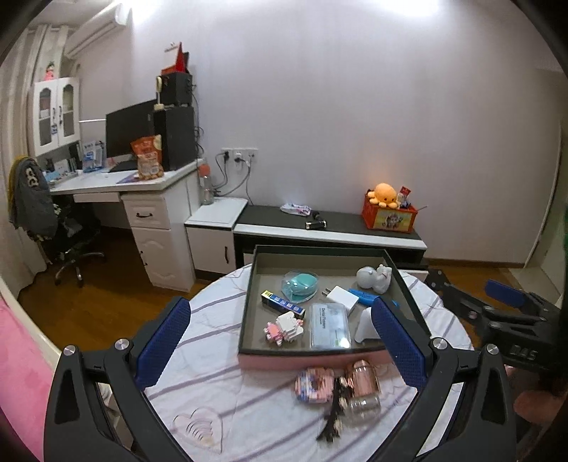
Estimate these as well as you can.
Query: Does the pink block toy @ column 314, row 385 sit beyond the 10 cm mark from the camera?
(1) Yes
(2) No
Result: (1)
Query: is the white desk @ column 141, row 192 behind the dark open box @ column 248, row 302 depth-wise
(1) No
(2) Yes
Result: (2)
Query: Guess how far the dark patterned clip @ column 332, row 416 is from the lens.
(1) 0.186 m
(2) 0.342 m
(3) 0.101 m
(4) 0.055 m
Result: (1)
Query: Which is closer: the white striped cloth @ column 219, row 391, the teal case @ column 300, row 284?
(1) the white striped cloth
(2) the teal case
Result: (1)
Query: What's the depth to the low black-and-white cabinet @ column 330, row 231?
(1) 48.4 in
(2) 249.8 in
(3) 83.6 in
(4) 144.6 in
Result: (1)
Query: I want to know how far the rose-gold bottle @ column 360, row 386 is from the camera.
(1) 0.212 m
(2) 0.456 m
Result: (1)
